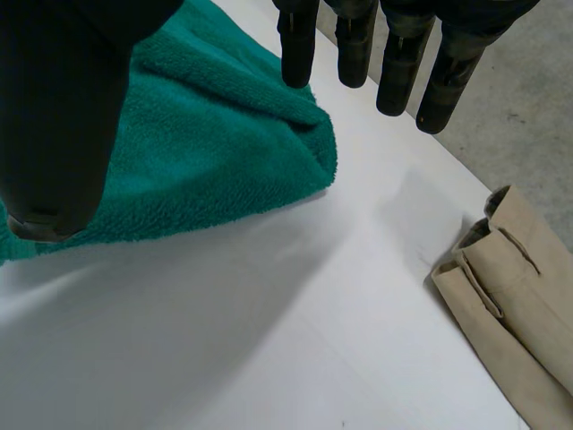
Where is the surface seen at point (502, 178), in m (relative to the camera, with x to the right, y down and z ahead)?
(0.382, -0.058, 0.610)

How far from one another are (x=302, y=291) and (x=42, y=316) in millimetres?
132

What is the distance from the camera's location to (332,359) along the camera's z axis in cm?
19.7

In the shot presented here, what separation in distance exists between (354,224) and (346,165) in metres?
0.082

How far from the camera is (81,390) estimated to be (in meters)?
0.128

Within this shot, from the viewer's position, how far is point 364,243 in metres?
0.285

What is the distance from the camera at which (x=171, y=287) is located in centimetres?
17.2

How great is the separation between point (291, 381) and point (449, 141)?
0.581 m

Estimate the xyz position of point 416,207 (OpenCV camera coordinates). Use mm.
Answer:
(145, -5, 384)

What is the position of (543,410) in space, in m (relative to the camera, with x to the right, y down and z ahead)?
(0.184, 0.141, 0.248)

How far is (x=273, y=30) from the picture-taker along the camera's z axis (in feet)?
1.636

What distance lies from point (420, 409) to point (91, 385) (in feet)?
0.587

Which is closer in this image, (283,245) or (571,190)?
(283,245)

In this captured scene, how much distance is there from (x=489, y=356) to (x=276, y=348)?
7.01 inches

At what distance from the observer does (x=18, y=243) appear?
0.141 metres

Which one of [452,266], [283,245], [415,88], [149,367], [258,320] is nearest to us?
[149,367]

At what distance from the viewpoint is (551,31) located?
509 millimetres

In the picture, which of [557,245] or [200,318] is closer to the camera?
[200,318]

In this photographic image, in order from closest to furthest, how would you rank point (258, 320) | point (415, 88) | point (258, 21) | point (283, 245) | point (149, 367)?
1. point (149, 367)
2. point (258, 320)
3. point (283, 245)
4. point (258, 21)
5. point (415, 88)

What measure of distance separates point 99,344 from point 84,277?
31mm

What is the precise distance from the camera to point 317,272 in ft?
0.766

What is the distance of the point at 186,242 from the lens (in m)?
0.193
